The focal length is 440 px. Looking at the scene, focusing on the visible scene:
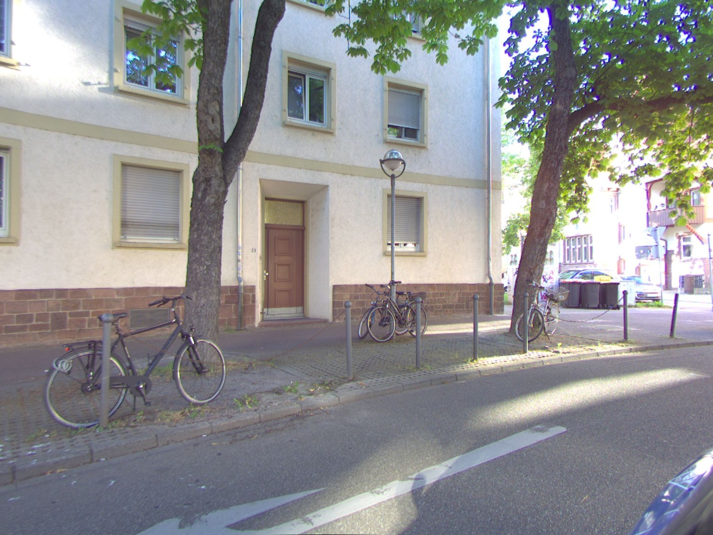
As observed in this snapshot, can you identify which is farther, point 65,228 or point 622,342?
point 622,342

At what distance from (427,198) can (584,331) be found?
16.9ft

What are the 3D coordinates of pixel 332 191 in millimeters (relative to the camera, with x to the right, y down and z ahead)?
(-625, -1879, 11382)

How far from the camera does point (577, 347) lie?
8.45 m

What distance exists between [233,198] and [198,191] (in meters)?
4.06

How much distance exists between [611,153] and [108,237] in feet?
42.3

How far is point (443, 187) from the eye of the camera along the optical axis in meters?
13.1

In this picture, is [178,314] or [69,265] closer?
[178,314]

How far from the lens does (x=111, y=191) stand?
331 inches

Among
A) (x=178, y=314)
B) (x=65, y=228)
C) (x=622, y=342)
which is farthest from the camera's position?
(x=622, y=342)

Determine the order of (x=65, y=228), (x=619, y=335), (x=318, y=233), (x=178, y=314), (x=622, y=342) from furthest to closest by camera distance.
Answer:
(x=318, y=233) → (x=619, y=335) → (x=622, y=342) → (x=65, y=228) → (x=178, y=314)

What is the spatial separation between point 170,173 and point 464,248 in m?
8.47

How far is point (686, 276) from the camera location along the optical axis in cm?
3256

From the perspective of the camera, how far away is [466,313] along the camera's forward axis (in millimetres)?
13344

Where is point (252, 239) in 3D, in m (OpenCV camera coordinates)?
(-2.44, -0.63, 10.21)

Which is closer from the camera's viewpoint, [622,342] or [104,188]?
[104,188]

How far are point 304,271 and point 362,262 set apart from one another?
1.57m

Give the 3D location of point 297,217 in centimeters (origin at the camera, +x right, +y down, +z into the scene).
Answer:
(-165, -135, 1234)

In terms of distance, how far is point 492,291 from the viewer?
44.9 feet

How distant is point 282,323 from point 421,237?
4.84 m

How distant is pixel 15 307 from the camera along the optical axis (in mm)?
7326

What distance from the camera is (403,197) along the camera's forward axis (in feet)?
41.6

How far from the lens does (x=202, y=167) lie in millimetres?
5925
